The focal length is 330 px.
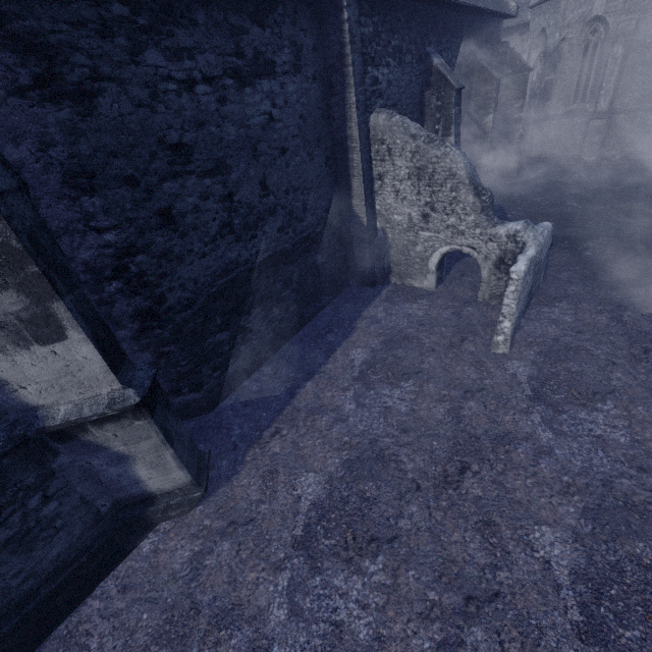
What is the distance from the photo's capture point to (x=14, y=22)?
3600 millimetres

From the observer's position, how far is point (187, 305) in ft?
19.7

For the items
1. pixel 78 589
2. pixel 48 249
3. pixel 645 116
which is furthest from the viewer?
pixel 645 116

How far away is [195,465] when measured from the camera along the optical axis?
17.4ft

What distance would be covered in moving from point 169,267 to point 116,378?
230cm

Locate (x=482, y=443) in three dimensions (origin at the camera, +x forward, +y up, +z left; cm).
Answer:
(538, -194, -258)

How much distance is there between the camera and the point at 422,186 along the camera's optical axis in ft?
27.0

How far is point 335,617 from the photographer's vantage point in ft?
12.7

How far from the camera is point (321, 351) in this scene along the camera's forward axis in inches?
319

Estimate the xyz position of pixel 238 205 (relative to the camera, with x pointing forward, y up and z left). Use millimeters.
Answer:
(6441, 2385, 1721)

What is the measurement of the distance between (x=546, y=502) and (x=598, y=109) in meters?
20.2

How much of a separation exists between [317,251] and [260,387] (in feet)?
13.0

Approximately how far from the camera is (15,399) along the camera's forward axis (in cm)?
380

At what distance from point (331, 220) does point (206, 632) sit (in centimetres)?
859

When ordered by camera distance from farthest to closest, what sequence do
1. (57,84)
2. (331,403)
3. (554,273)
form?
(554,273), (331,403), (57,84)

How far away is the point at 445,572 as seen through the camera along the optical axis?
159 inches

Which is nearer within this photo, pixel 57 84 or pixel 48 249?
pixel 48 249

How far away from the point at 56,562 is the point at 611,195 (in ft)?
65.7

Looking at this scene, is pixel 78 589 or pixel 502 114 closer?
pixel 78 589

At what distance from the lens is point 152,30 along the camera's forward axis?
465 centimetres

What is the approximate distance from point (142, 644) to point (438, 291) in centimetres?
923

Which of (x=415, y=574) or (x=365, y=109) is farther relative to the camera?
(x=365, y=109)

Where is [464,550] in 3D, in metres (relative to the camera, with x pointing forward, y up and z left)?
(4.20, -2.90, -1.78)
